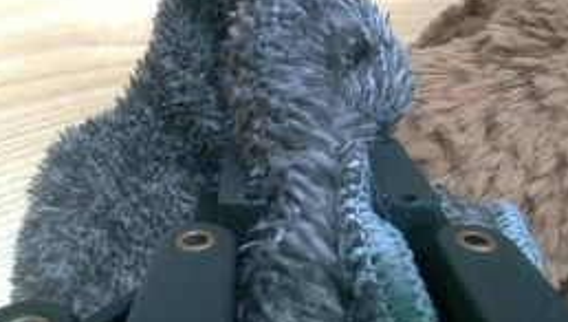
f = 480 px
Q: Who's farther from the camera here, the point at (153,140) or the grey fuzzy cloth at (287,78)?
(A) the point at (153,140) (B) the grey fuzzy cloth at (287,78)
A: A
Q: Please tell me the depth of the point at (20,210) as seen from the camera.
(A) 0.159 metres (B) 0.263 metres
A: A
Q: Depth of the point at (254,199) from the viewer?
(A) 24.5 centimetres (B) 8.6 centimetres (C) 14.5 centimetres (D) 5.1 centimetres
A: B
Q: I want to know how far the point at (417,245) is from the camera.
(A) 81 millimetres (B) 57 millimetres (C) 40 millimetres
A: A
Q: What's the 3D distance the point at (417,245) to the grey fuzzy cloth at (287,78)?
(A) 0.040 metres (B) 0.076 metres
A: A
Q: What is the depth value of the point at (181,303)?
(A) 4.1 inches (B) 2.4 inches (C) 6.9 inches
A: B
